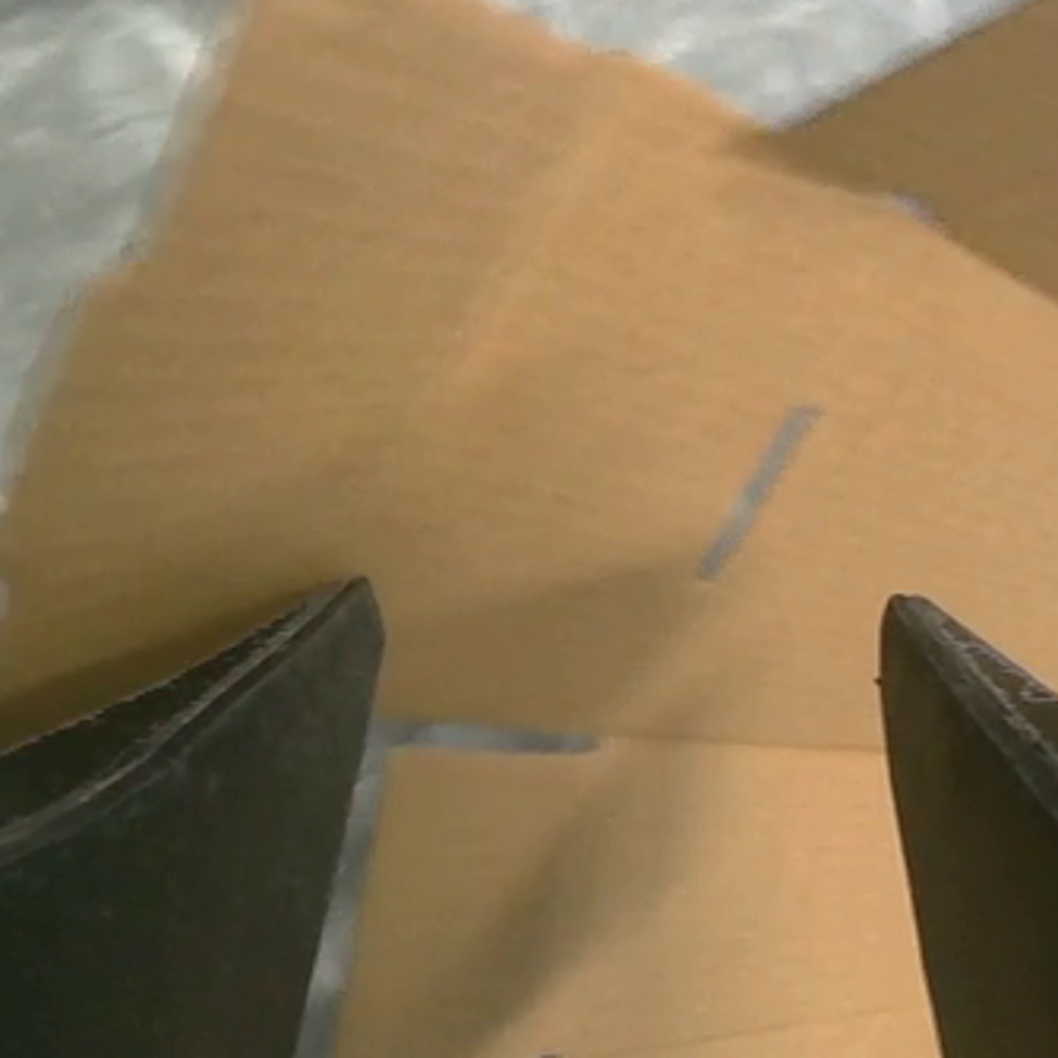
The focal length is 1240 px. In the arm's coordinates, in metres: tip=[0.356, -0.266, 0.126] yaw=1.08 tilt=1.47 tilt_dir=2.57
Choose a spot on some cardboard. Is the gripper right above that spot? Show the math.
Cardboard: at (497, 330)
Where the gripper would land: (495, 690)
Offset right in the image: about -0.026 m
Offset up in the image: about 0.025 m
Image right, in the arm's axes = (cos(yaw), sin(yaw)) = (cos(1.08), sin(1.08)) = (0.471, 0.882)
Image up, in the arm's axes = (-sin(yaw), cos(yaw)) = (-0.882, 0.471)
Move = offset right * image right + offset up * image up = -0.026 * (0.471, 0.882) + 0.025 * (-0.882, 0.471) = (-0.034, -0.011) m
Target = tip + move = (0.356, -0.266) + (-0.034, -0.011) = (0.322, -0.277) m
Length of the move = sqrt((-0.034)^2 + (-0.011)^2) = 0.036 m
Lined up (within 0.02 m)? 0.036 >= 0.02, so no
